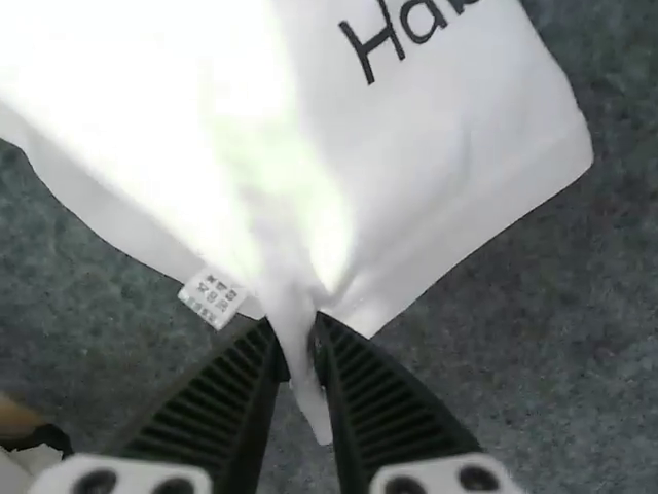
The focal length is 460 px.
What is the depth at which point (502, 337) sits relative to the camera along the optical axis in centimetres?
20.3

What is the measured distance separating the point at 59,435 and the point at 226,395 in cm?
16.6

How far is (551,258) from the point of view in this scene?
0.190m

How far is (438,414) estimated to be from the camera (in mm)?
91

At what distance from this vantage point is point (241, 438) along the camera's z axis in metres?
0.086

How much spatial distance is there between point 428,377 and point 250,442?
0.431 ft

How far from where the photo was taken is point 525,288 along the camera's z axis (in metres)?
0.194

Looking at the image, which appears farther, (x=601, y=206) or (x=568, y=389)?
(x=568, y=389)

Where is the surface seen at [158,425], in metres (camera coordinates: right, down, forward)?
(-0.033, 0.033, 0.085)

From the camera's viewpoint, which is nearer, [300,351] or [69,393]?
[300,351]

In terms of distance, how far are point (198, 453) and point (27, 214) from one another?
0.136 meters

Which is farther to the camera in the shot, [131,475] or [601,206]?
[601,206]

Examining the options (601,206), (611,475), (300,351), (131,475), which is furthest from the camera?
(611,475)

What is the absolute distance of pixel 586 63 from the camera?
6.37 inches

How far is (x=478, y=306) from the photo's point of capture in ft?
0.645

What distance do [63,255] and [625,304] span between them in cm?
23.1

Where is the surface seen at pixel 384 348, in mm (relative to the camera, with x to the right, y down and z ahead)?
(20, 44, 202)

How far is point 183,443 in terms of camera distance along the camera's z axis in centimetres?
8.3

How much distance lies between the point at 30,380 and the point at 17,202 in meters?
0.081

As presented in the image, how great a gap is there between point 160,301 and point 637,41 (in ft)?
0.658

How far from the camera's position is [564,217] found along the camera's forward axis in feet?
0.601

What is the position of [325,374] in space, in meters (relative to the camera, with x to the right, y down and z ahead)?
(-0.003, 0.032, 0.115)

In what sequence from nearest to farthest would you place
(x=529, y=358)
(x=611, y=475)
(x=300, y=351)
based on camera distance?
(x=300, y=351), (x=529, y=358), (x=611, y=475)
